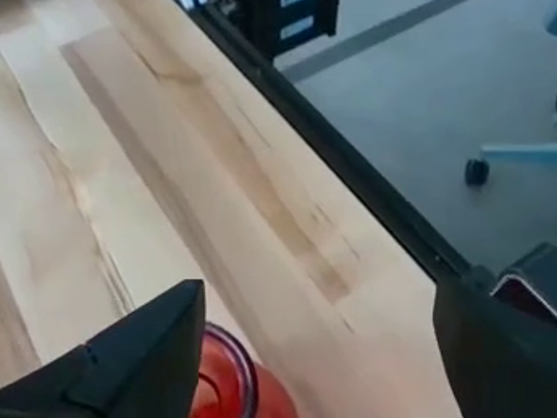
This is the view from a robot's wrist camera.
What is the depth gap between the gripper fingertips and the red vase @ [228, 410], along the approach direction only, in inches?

About 0.8 in along the axis.

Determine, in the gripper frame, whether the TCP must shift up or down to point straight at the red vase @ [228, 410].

Move the gripper down.

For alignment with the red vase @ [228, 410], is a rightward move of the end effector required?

no

